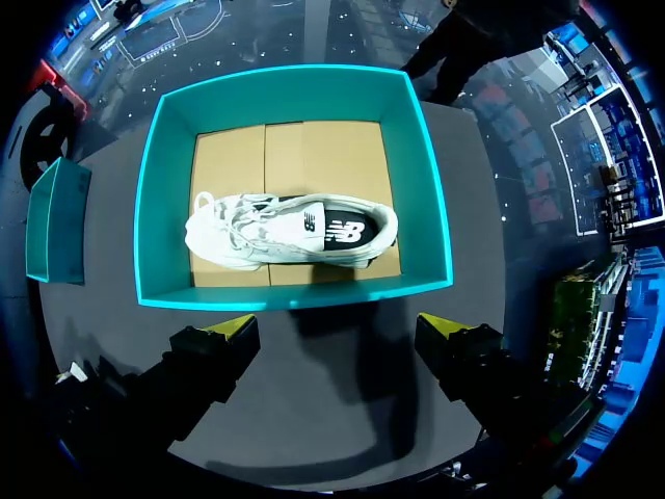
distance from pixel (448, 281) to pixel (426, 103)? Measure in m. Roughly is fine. About 0.41 metres
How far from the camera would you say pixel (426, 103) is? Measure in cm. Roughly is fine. About 41 centimetres
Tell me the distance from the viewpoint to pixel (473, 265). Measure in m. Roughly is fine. About 0.38 metres
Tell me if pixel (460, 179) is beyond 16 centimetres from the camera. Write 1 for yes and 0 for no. 1
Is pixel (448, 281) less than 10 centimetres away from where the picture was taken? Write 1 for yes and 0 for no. 0
